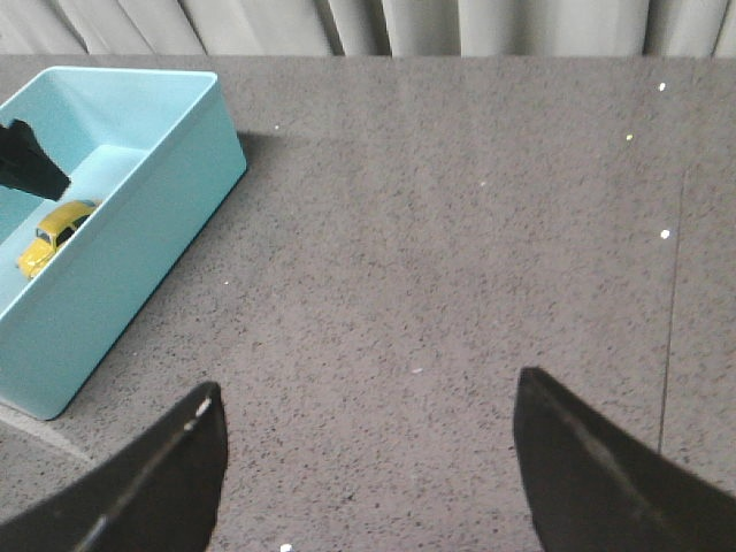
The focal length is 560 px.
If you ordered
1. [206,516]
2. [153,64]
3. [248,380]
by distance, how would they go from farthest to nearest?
[153,64]
[248,380]
[206,516]

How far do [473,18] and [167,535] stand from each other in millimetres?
628

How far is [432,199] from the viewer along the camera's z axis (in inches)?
19.92

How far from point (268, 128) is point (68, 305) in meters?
0.30

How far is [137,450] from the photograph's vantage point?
8.6cm

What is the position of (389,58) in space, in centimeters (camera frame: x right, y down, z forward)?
(3.0, -24.4, 67.7)

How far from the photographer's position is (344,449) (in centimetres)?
37.2

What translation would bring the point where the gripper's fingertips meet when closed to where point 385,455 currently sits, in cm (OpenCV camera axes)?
(1.1, 9.1, 24.6)

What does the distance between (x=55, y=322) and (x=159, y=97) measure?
26.1 cm

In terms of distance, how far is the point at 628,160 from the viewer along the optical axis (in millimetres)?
483

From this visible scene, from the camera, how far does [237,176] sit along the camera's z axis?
57.8cm

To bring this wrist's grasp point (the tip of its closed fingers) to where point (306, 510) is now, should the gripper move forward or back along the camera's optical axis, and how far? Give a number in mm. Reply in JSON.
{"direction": "forward", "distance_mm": 235}

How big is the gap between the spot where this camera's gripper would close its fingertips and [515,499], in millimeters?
251

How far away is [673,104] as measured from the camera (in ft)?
1.69

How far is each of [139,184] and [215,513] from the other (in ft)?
1.31

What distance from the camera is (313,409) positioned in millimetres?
395

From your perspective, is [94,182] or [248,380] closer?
[248,380]

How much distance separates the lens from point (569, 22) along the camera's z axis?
581 millimetres

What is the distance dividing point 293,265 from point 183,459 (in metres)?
0.40

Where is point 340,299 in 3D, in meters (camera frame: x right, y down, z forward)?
(-0.019, 0.030, 0.454)

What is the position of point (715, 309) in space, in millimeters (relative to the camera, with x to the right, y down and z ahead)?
(233, 31, 378)

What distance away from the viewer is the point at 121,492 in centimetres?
7.4

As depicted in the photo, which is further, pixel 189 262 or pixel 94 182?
pixel 94 182

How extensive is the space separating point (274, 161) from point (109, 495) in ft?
1.78

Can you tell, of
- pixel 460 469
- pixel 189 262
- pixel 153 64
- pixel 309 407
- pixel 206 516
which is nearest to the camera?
pixel 206 516

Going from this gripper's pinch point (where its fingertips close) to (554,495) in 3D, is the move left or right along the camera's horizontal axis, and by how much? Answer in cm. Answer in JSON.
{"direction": "right", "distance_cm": 2.9}

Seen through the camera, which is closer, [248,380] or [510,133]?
[248,380]
